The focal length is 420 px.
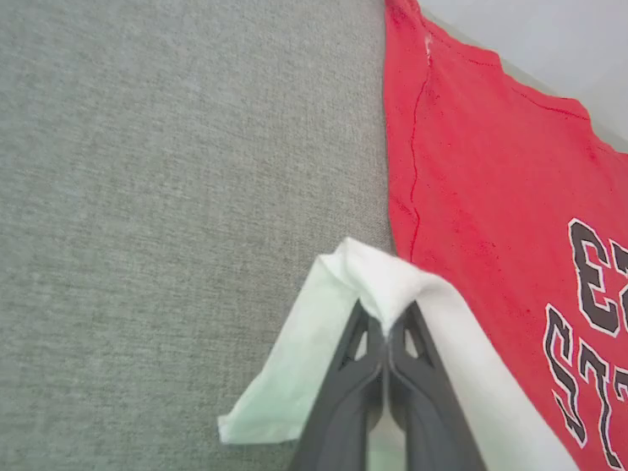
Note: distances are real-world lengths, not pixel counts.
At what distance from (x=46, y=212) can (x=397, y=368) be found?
0.117 meters

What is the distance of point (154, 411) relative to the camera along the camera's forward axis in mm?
129

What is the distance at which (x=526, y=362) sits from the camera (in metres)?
0.183

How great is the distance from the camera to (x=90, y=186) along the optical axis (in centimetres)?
14.7

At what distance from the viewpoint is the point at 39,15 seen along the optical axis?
0.170 meters

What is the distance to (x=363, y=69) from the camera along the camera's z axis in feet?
0.775

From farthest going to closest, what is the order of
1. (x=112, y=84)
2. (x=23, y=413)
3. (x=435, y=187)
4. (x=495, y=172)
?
1. (x=495, y=172)
2. (x=435, y=187)
3. (x=112, y=84)
4. (x=23, y=413)

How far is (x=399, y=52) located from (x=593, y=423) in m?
0.235

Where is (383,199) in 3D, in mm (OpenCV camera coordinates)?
(32, -17, 194)

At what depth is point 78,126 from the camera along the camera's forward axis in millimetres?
154

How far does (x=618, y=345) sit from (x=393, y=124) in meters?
0.189

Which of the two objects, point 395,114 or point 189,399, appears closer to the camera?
point 189,399

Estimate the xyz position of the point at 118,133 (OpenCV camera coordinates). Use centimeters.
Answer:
(-6.6, -3.5, 15.9)

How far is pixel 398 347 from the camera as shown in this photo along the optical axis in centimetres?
8.0

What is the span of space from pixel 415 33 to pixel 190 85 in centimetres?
15.1

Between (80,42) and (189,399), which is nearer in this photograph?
(189,399)

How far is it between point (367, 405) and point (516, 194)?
0.708 feet

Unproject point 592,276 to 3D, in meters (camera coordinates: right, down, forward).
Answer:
(0.177, 0.026, 0.239)

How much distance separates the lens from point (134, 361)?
0.432ft

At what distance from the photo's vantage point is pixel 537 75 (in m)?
0.546

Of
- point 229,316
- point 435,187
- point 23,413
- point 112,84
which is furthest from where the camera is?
point 435,187

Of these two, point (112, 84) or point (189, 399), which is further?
point (112, 84)

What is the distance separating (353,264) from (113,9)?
15.9cm
